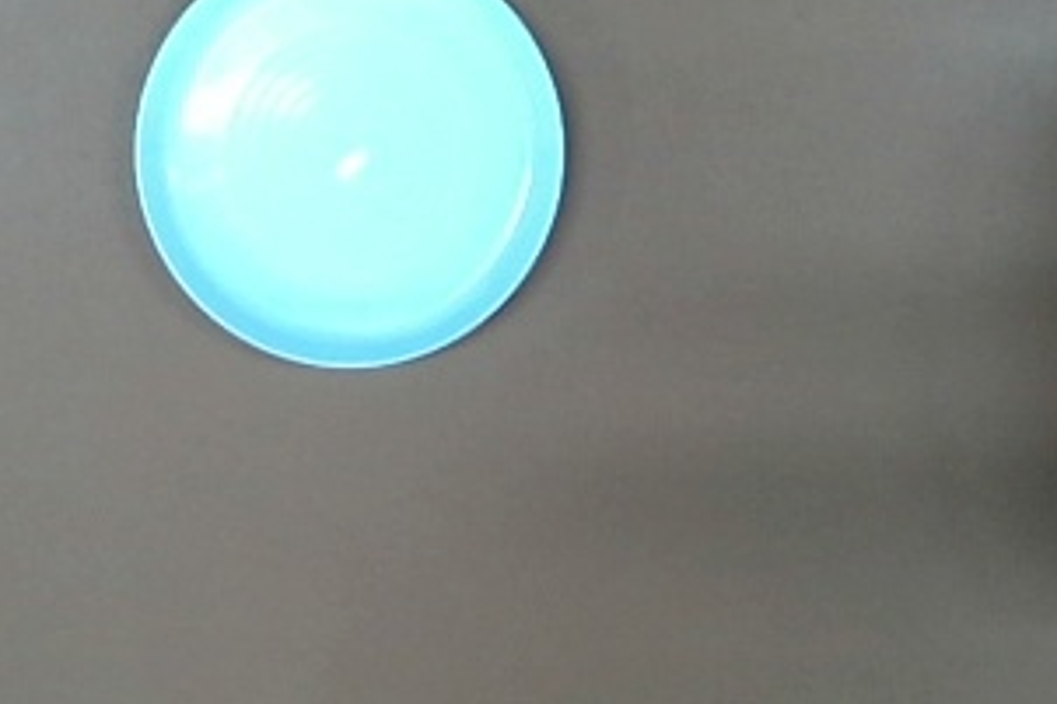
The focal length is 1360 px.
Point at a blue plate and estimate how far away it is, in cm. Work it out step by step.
Location: (348, 127)
Edge pixels: (138, 152), (561, 152)
Size in the image = 561 − 138 = 423 px
Real size ≈ 18.5 cm
Distance from the camera = focal length × real size ÷ size in the image = 1360 × 18.5 ÷ 423 = 59.5 cm
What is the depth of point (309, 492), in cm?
61.6
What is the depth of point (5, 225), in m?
0.61
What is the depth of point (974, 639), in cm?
60.9
